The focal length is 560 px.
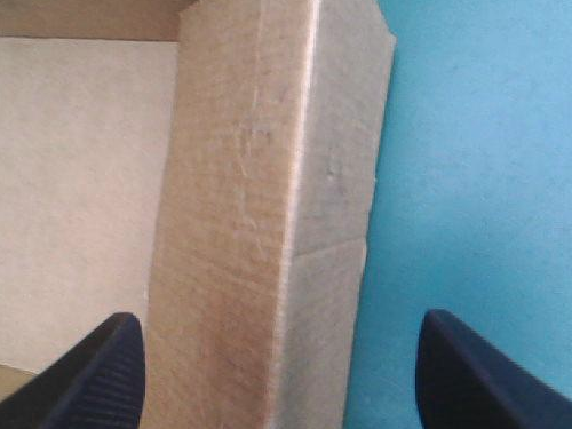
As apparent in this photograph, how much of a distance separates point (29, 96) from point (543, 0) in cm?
24.1

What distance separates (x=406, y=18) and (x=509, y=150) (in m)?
0.069

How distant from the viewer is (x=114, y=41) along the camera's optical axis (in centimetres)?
27.1

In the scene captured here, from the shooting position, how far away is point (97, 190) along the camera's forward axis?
27.4 centimetres

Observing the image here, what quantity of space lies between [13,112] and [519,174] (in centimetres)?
24.4

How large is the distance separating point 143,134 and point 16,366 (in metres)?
0.136

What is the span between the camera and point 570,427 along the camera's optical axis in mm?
78

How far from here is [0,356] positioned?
0.290 m

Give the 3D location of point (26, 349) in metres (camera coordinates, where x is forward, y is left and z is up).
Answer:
(0.285, 0.131, -0.068)

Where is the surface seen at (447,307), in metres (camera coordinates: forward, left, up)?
(0.232, -0.065, -0.037)

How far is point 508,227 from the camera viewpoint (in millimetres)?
226

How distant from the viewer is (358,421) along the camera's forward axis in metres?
0.241

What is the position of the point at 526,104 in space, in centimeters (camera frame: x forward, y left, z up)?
(22.5, -9.4, 4.3)

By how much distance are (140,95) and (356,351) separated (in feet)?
0.508

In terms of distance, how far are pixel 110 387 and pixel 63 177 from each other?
20.3 cm

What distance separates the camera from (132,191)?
0.269 meters

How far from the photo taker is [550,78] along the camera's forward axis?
0.731 feet

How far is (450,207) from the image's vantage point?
0.233m
